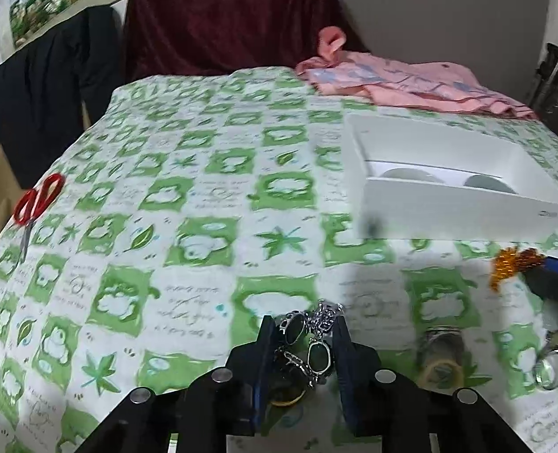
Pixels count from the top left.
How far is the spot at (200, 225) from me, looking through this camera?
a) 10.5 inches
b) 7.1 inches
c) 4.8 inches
b)
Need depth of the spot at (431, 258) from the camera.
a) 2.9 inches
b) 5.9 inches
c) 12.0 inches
b)
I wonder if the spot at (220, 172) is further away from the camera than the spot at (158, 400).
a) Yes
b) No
a)
